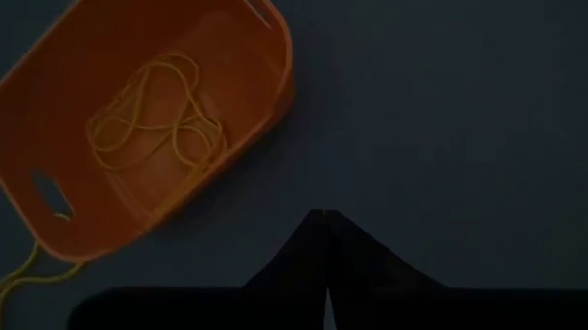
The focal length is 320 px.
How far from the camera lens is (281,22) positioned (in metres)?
0.131

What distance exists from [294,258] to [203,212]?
145 millimetres

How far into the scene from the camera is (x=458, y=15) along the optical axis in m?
0.177

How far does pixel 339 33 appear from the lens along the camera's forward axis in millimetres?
190

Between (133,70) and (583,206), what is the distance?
0.260 metres

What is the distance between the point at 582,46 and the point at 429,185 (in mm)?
106

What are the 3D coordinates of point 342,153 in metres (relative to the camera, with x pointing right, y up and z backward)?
(0.029, 0.007, -0.185)

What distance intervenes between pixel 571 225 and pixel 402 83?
0.113 m

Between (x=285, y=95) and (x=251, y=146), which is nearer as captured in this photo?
(x=285, y=95)

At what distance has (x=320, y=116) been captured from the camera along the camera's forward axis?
189 millimetres

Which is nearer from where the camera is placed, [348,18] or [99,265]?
[348,18]

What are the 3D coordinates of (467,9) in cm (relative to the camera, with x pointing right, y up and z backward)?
(9.7, 8.8, -17.6)

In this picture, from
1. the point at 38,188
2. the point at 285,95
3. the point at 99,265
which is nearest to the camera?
the point at 285,95

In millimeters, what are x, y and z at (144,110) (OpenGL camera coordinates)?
(-97, 35, -205)

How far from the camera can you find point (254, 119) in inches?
7.50

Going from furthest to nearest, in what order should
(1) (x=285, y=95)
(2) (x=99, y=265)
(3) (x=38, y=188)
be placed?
(2) (x=99, y=265), (3) (x=38, y=188), (1) (x=285, y=95)

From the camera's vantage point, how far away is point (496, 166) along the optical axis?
167mm

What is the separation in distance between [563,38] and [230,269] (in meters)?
0.226

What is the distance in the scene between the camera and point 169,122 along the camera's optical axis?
0.204 meters

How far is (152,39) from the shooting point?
0.184 m

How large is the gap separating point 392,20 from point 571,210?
139 millimetres

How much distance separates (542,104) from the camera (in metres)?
0.165

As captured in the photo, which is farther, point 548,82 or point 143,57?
point 143,57
